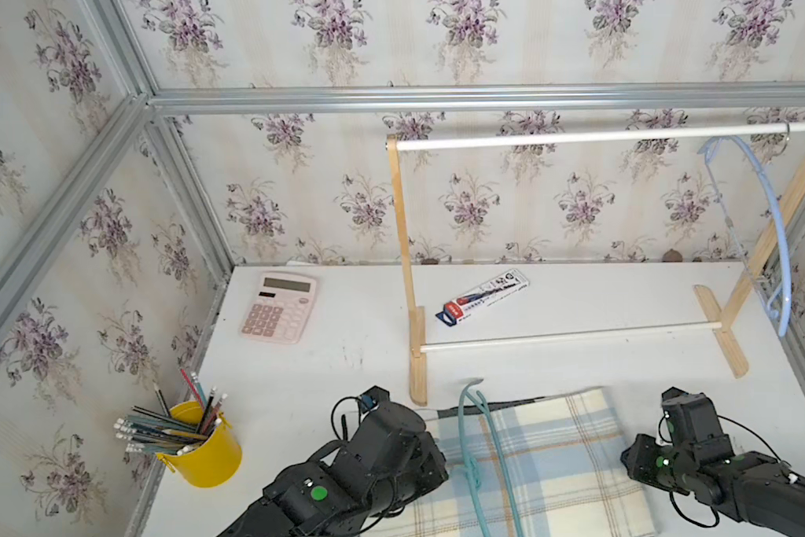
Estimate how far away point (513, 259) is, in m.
1.27
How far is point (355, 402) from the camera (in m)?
0.71
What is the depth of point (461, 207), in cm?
117.5
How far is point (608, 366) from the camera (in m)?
1.09
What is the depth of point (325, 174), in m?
1.11
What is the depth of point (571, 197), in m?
1.17
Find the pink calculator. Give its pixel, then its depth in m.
(278, 308), 1.131 m
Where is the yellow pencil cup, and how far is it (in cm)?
(215, 463), 86.8 cm
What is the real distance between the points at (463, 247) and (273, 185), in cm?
40.1
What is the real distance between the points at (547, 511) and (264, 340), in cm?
61.6
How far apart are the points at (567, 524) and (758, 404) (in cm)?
42.8
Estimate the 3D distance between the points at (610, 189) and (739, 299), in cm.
32.5
